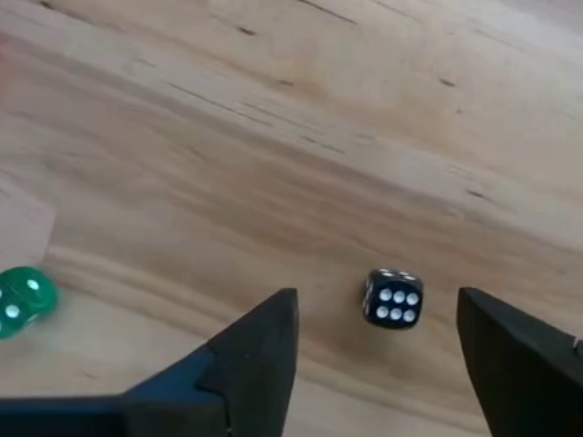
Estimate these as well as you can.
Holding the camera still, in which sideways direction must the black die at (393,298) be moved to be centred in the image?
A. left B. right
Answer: A
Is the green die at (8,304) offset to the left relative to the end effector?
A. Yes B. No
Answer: A
